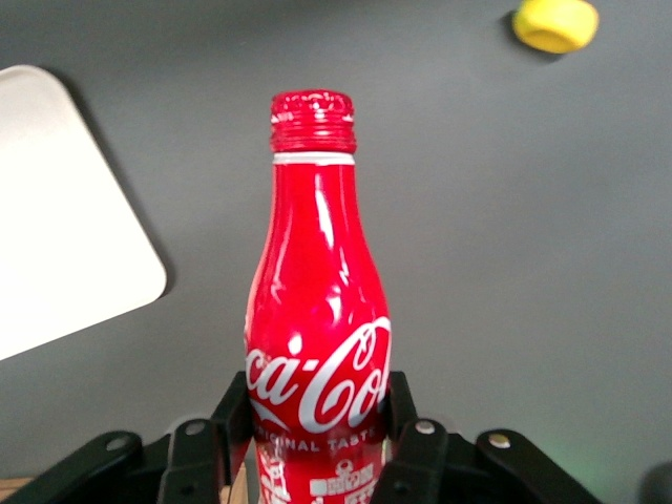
How far back from the lens is the point at column 536, row 317 in meters?
Answer: 0.564 meters
What's the depth of the point at column 162, row 77 in this frame in meters?
Answer: 0.412 meters
Am I right that the point at column 483, row 272 is closer to the camera than the point at column 67, row 181, or not? Answer yes or no.
Answer: no
What's the z-distance of the point at column 133, row 18 from the camera in meters?
Answer: 0.394 meters
